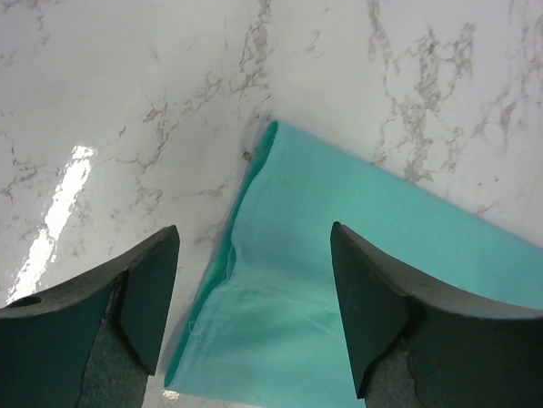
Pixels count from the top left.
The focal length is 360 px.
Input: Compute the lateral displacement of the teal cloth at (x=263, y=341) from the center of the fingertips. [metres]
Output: right: 0.007
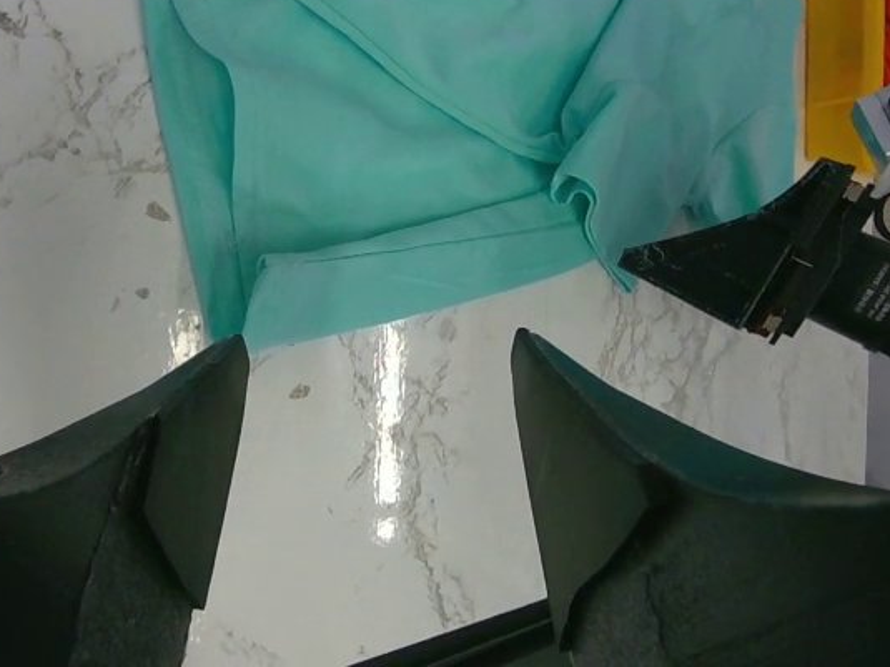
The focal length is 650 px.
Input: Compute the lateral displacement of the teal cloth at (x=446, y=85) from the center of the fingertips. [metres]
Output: right: 0.037
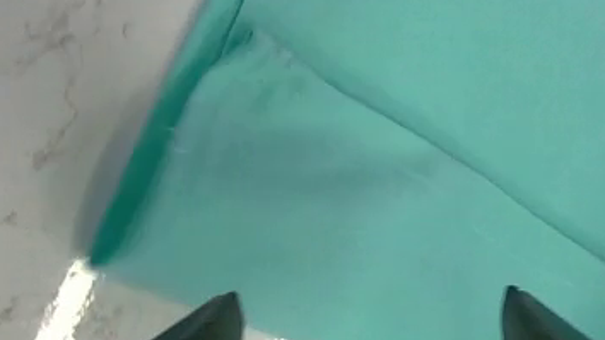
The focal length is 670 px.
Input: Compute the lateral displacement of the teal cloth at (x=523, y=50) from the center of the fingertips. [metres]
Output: right: 0.070
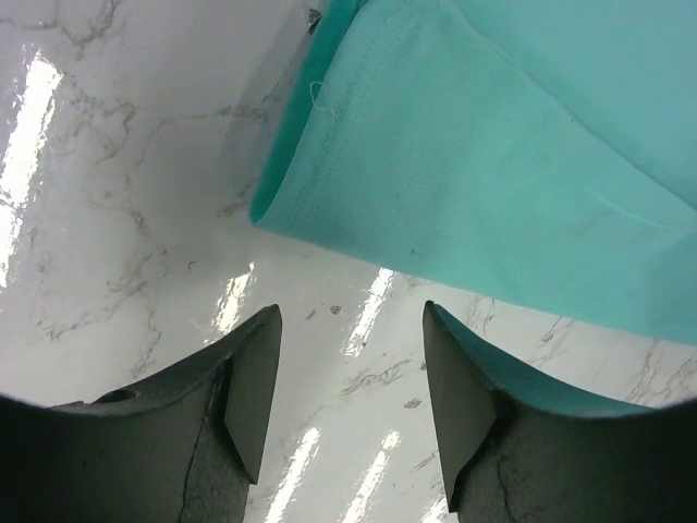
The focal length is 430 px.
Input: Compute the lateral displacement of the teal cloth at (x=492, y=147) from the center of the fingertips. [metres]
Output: right: 0.066
